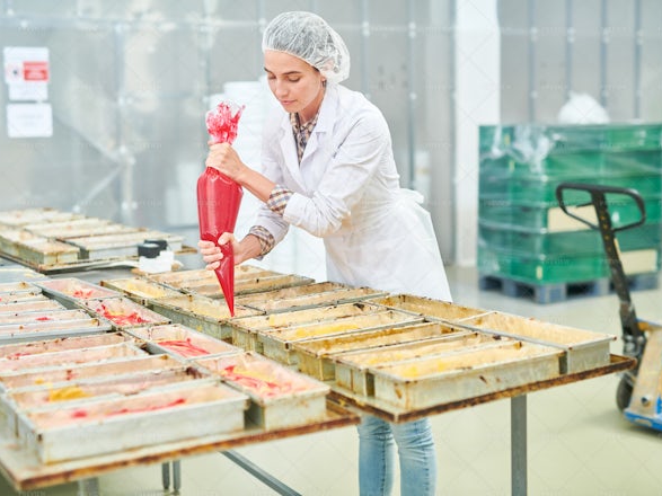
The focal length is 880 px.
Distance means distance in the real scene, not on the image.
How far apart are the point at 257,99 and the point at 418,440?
3.89 metres

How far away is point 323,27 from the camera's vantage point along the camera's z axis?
99.3 inches

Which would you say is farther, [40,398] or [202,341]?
[202,341]

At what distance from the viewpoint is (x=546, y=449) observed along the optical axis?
3.74m

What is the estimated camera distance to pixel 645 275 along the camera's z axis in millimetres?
7084

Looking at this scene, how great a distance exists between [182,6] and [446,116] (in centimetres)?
264

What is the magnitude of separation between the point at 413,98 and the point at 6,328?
241 inches

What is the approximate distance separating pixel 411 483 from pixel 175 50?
16.8ft

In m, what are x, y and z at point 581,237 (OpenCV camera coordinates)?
(1.87, -0.08, 6.60)

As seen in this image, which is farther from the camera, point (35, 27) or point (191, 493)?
point (35, 27)

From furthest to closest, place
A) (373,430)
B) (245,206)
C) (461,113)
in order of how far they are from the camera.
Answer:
(461,113), (245,206), (373,430)

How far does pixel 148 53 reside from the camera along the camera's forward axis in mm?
6717

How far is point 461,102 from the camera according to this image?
26.5ft

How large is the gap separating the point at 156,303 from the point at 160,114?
4636mm

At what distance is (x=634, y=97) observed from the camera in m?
9.07

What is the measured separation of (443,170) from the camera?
815cm

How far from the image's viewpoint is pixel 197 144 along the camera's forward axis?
23.0 feet

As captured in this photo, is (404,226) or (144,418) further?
(404,226)

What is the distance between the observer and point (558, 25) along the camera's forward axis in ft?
27.7

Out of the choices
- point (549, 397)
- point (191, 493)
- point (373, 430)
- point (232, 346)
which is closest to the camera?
point (232, 346)

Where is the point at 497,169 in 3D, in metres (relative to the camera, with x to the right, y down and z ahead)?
(1.28, -0.60, 6.78)

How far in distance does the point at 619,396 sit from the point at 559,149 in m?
2.75

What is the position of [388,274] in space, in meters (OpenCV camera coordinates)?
(0.18, 0.08, 2.73)
